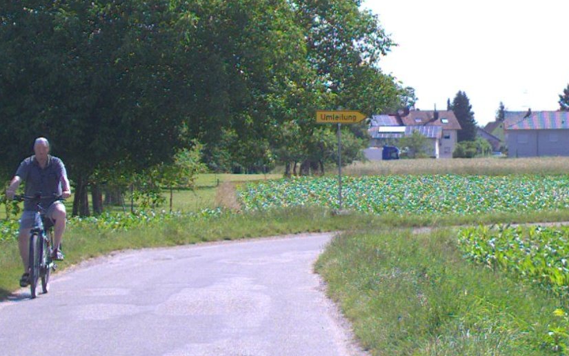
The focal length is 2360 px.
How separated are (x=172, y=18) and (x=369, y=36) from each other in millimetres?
10243

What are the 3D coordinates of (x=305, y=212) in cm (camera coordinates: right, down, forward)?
(54, 87, 5989)

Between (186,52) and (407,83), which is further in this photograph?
(407,83)

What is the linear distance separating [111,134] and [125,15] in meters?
3.82

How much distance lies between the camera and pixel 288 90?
69.1m

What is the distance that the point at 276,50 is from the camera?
211 ft

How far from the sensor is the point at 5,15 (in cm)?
6763

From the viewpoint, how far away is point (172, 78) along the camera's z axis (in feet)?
212

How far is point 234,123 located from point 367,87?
7.25 m

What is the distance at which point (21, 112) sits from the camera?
65.4 m

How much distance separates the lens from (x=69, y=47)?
64443 mm

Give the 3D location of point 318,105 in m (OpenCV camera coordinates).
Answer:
(0.98, -2.05, 66.97)

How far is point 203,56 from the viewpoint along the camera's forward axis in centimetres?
6414

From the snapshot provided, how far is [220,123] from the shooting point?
224 ft

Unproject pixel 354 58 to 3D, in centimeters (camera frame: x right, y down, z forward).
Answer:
(215, -366, 7319)

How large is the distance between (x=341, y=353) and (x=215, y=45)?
45.8 metres

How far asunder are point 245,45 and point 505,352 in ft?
162

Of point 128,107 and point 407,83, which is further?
point 407,83

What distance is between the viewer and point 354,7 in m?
71.3

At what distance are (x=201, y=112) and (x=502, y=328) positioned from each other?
162 ft
